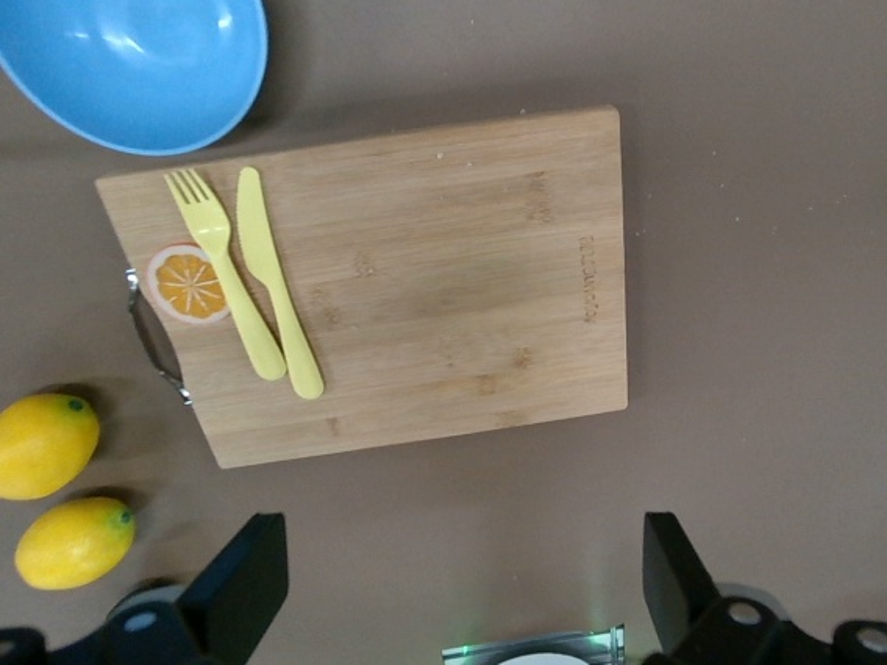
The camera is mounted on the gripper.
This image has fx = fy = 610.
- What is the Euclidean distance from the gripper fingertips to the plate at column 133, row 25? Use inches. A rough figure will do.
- 13 inches
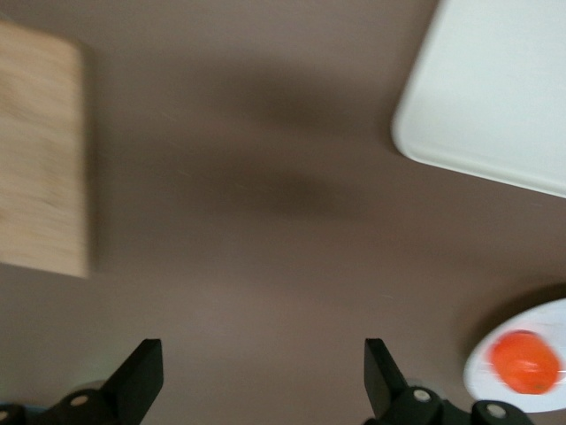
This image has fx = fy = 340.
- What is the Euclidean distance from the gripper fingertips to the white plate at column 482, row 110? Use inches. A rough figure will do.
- 11 inches
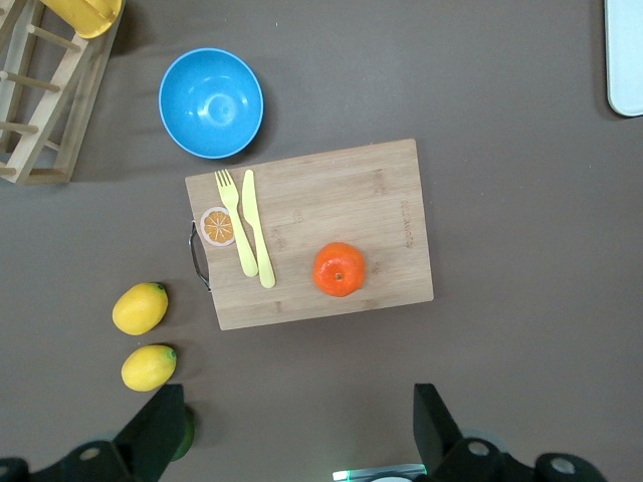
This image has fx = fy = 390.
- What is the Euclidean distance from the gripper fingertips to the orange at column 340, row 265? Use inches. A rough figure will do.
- 14 inches
